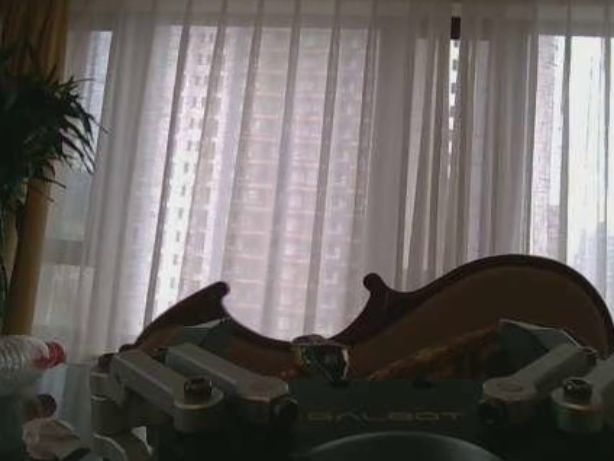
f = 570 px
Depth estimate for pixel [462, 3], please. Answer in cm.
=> 261 cm
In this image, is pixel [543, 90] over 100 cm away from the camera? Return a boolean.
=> True
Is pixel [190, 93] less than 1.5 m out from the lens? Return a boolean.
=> False
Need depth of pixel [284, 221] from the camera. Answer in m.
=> 2.66 m
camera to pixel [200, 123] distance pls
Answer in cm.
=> 278 cm
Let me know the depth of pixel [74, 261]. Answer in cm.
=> 288 cm
